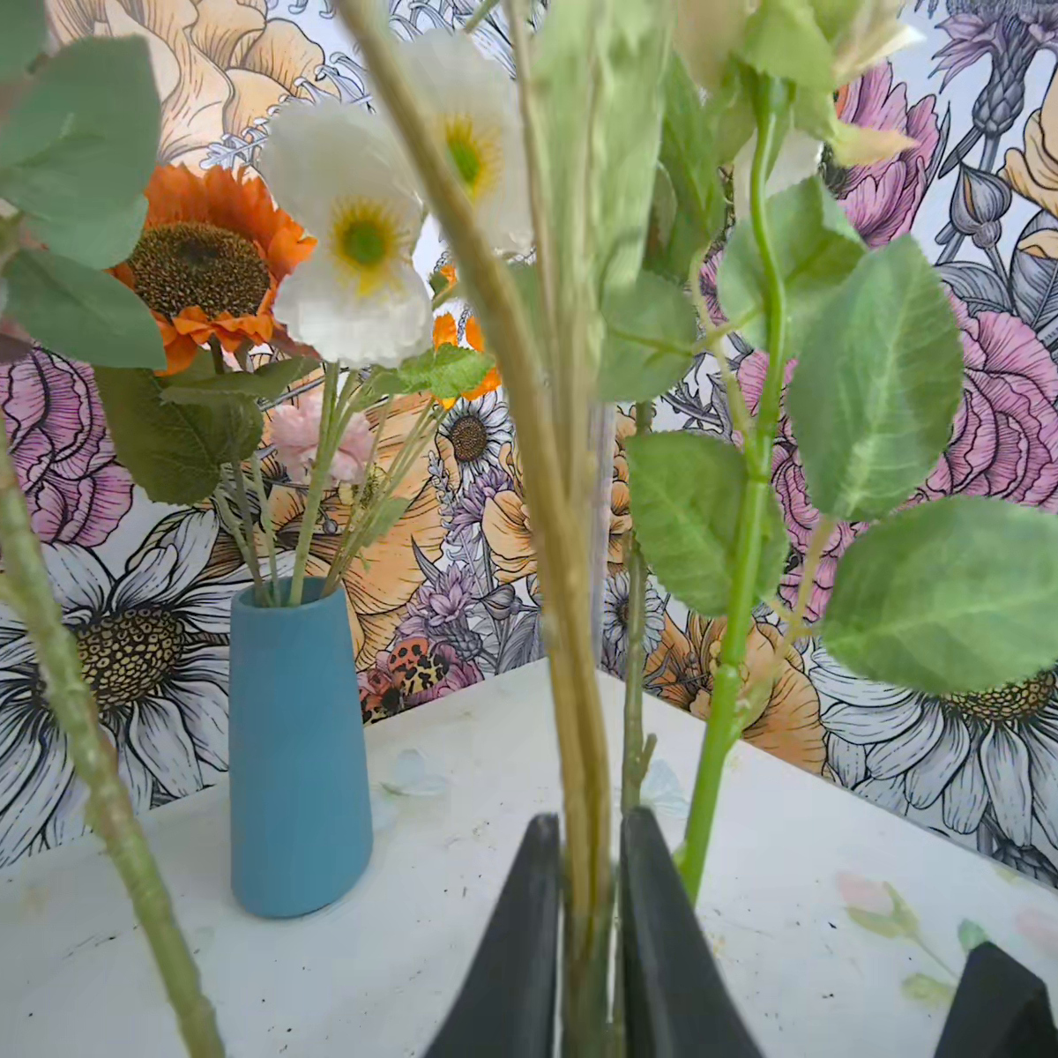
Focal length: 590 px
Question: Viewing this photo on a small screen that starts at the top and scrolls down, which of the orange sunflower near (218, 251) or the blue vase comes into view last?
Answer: The blue vase

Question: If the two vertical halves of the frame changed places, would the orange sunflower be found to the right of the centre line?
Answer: Yes

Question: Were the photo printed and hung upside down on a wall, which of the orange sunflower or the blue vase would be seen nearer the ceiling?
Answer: The blue vase

